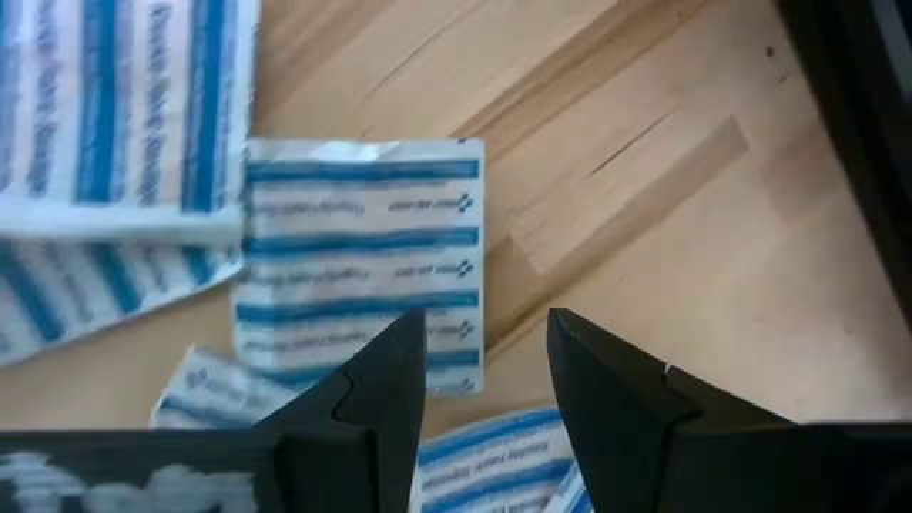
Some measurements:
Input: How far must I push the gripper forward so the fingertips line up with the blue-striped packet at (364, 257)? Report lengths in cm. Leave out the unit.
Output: 0.7
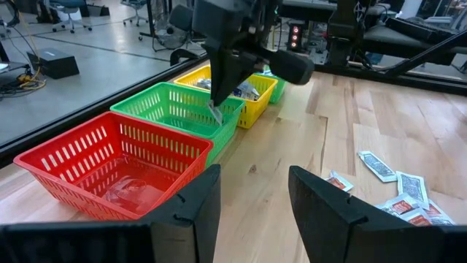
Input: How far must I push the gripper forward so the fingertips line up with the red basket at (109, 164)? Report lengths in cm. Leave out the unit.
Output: 18.1
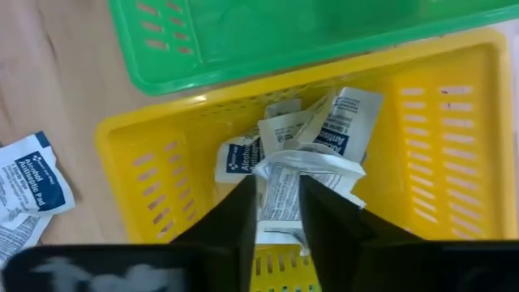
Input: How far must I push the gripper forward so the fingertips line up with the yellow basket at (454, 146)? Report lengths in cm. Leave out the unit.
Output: 1.8
